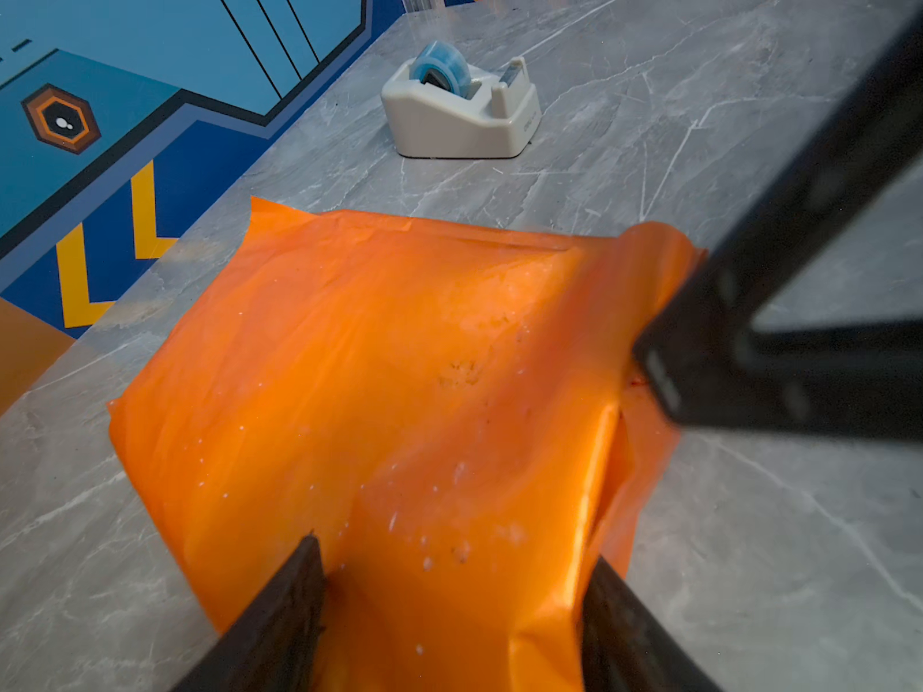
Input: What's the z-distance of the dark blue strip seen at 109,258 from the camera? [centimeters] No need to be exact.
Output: Approx. 37cm
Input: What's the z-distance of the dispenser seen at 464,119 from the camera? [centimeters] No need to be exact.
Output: Approx. 28cm
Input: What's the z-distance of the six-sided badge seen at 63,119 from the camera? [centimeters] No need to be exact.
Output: Approx. 32cm
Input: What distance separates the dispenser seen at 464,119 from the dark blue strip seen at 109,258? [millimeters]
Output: Approx. 355mm
